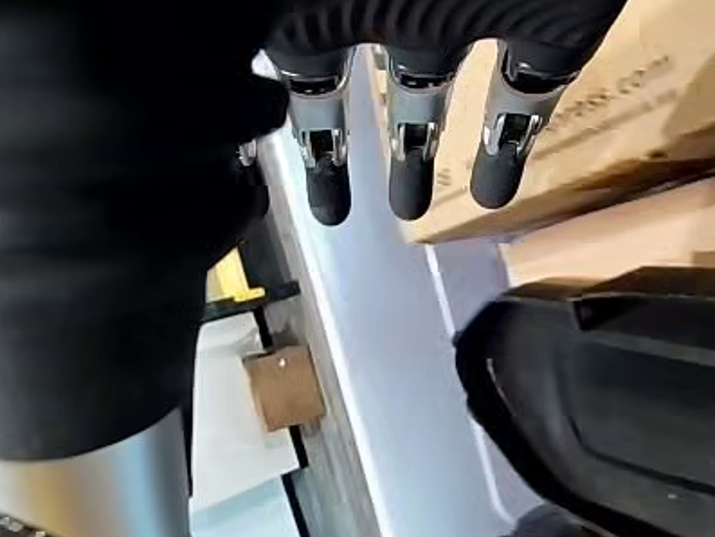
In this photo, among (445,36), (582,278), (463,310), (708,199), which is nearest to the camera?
(445,36)

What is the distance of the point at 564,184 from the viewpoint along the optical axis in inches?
9.04

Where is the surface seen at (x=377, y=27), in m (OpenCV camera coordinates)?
(0.003, -0.032, 0.078)

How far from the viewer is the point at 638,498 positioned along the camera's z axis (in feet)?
0.872

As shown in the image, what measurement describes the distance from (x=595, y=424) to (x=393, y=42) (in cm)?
25.5

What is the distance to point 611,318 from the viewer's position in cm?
24.4

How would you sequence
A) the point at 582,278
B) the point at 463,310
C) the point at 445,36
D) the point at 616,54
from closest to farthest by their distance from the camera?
the point at 445,36
the point at 616,54
the point at 582,278
the point at 463,310

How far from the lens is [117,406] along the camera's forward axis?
6.1 cm

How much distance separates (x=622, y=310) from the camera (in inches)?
9.44

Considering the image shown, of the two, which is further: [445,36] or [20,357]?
[445,36]

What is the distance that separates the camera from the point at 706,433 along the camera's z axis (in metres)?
0.225

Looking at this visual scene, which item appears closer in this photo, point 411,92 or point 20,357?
point 20,357

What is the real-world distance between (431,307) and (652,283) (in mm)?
181

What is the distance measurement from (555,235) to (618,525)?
6.19 inches

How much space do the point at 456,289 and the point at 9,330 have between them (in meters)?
0.349

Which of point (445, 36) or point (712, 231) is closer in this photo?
point (445, 36)

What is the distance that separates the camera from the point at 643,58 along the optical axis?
0.612ft

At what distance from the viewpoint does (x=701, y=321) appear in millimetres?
213

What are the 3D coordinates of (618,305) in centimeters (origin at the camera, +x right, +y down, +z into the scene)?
(11.1, 1.6, 23.7)

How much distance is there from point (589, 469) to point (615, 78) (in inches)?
7.88

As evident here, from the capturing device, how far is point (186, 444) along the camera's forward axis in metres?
0.074

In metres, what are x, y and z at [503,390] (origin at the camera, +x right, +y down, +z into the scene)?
(0.091, 0.076, 0.348)

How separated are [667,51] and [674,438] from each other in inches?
6.29
